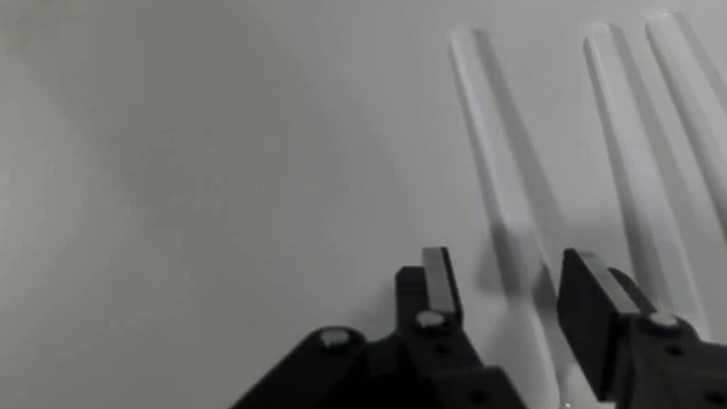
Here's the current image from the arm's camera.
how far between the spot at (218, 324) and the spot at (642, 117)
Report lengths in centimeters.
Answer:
13.4 cm
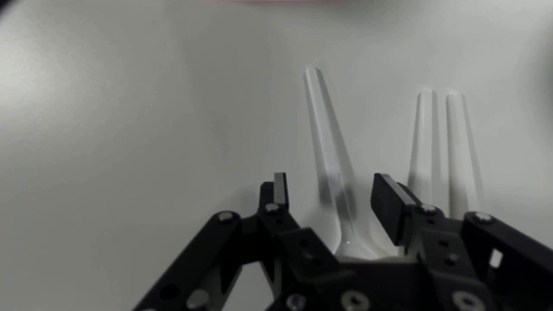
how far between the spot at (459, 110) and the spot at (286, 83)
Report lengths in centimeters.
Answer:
10.3 cm
